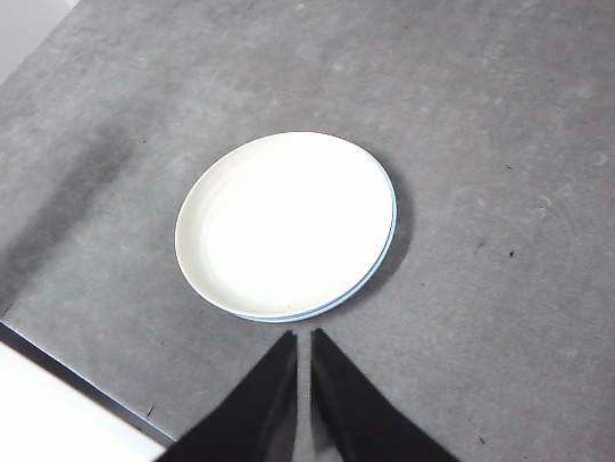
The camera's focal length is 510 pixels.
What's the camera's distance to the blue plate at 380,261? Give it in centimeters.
43.6 centimeters

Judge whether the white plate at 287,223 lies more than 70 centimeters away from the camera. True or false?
false

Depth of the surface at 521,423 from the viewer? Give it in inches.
14.1 inches

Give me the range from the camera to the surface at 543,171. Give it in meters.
0.450 meters

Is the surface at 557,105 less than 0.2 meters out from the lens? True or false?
false

